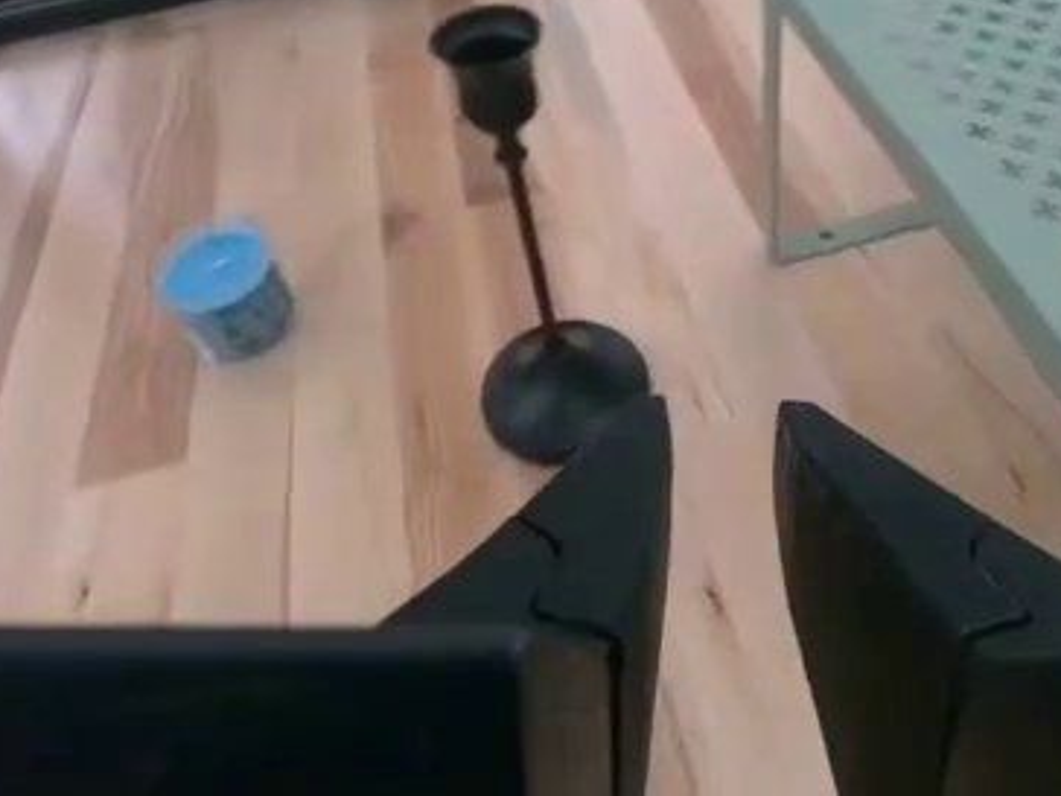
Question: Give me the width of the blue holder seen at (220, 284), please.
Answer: 4.3 centimetres.

